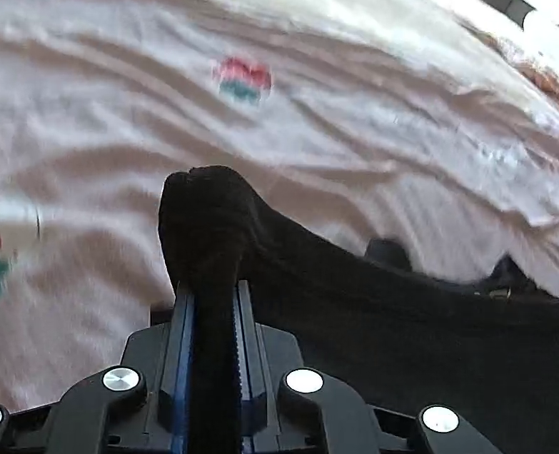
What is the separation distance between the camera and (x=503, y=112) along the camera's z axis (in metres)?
0.556

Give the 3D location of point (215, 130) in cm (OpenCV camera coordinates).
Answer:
(-4.4, -6.7, 29.8)

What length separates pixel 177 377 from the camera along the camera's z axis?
0.267ft

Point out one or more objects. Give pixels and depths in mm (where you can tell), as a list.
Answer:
- soft black garment (460, 364)
- rumpled pink printed bedsheet (68, 135): 239 mm

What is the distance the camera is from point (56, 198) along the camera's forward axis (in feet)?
0.685

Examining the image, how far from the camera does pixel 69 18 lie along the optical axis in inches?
12.95

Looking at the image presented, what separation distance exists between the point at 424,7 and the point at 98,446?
110.4cm

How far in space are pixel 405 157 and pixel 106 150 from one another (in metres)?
0.257

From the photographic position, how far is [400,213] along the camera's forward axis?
325 millimetres

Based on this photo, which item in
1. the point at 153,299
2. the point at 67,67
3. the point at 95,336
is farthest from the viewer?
the point at 67,67

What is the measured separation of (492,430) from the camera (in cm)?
22.4

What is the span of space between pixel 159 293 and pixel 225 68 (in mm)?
236

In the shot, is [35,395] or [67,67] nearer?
[35,395]

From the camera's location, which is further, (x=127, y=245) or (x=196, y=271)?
(x=127, y=245)

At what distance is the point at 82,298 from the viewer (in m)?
0.182

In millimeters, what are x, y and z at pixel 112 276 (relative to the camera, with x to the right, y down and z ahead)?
(-77, 24, 194)

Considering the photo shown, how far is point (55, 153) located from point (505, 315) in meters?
0.305

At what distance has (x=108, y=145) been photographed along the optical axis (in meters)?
0.245
